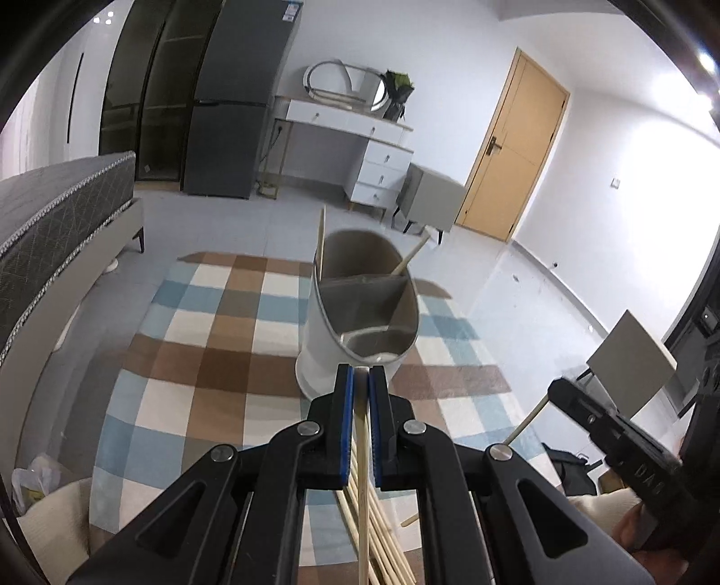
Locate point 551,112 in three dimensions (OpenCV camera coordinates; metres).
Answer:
(2.073, -2.107, 1.886)

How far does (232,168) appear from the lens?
4.795 ft

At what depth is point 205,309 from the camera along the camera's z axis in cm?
36.3

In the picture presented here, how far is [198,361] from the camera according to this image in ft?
0.97

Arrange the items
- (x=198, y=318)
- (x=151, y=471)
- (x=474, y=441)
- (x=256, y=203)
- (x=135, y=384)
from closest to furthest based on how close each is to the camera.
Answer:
1. (x=151, y=471)
2. (x=135, y=384)
3. (x=474, y=441)
4. (x=198, y=318)
5. (x=256, y=203)

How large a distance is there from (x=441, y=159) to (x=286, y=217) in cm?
154.3

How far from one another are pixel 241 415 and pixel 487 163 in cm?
288.1

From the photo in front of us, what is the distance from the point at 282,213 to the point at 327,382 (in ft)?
5.07

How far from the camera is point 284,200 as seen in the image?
1780 millimetres

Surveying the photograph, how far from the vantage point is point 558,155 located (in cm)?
215.2

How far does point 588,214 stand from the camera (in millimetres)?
1917

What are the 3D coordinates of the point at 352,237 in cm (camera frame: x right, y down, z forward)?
(-0.7, -6.9, 27.0)

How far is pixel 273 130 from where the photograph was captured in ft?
5.62

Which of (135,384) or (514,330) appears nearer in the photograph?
(135,384)

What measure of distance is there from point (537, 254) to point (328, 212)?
2.33 meters

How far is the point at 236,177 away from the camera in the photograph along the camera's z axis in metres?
1.51

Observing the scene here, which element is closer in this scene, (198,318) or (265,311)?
(198,318)
